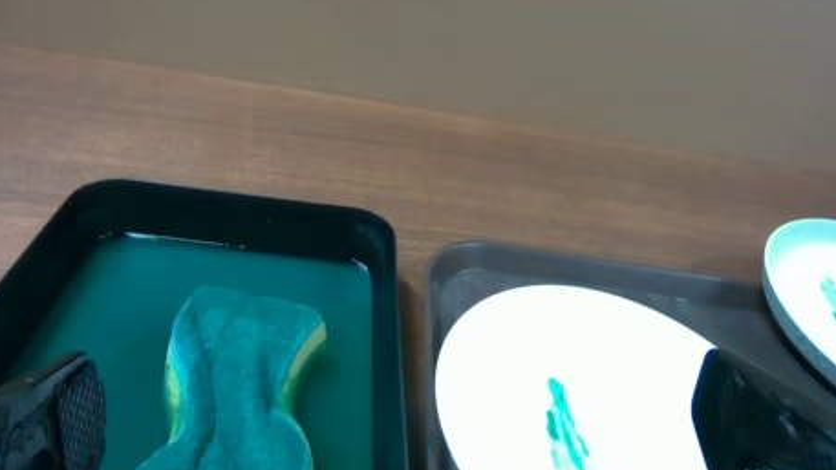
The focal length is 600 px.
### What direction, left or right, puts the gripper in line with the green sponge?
left

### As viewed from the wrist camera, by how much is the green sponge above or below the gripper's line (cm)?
down by 12.5

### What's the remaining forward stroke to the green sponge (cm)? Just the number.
8.4

